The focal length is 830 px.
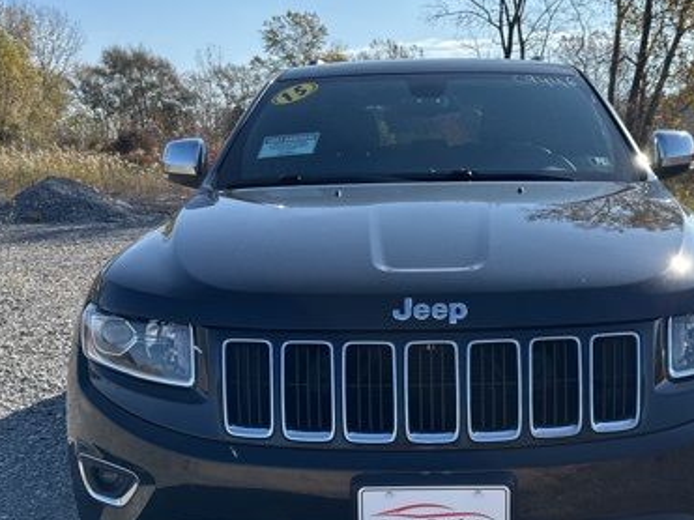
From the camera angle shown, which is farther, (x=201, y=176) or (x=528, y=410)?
(x=201, y=176)

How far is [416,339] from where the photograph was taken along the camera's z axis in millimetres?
1859

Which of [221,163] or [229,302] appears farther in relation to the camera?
[221,163]

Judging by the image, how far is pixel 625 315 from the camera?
184 cm

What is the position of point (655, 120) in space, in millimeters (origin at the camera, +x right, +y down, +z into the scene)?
(7805, -3543, 20434)

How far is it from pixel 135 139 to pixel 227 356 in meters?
31.7

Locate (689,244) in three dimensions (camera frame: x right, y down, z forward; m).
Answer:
(0.92, -0.04, 2.16)

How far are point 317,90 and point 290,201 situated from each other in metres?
1.17

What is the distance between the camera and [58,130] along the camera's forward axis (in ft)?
125

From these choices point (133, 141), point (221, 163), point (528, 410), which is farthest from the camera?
point (133, 141)

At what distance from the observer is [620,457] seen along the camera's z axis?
1.77 metres

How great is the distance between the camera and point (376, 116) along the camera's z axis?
3.51 metres

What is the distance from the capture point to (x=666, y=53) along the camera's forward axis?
19507 millimetres

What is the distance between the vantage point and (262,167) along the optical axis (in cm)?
330

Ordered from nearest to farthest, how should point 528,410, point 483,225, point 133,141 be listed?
point 528,410 < point 483,225 < point 133,141

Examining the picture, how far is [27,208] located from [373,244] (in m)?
12.9

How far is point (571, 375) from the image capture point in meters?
1.83

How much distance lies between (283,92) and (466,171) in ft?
3.90

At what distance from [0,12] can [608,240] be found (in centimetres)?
4434

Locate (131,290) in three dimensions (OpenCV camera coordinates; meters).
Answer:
(-0.54, 0.08, 2.16)

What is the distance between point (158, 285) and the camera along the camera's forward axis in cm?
213

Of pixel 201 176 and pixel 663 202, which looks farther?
pixel 201 176

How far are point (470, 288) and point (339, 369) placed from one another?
349 mm
